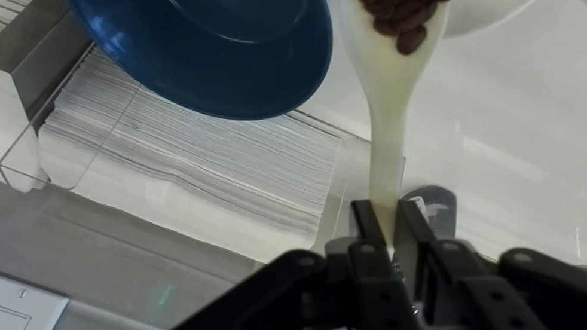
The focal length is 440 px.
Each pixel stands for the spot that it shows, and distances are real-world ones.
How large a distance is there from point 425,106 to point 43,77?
0.302 meters

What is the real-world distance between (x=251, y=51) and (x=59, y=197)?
244 millimetres

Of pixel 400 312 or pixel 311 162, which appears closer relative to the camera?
pixel 400 312

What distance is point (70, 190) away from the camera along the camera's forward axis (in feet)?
1.323

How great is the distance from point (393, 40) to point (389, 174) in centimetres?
5.0

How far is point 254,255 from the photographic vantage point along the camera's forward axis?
1.370 ft

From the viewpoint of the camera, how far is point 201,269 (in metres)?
0.441

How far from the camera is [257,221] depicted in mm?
364

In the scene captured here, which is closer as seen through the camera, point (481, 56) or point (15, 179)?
point (481, 56)

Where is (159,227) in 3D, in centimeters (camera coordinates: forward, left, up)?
(44.9, 13.6, -6.4)

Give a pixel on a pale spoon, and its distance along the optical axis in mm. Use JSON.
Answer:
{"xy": [389, 116], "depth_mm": 165}

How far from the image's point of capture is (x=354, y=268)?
4.56 inches

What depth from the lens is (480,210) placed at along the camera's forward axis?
0.476m

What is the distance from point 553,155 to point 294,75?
9.64 inches

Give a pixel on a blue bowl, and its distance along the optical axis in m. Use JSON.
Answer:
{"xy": [293, 63], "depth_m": 0.321}

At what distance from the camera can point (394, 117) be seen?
0.164 m

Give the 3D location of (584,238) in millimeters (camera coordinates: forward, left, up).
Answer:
(469, -318, -81)

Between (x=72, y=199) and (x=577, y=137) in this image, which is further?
(x=72, y=199)

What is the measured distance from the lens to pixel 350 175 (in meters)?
0.437
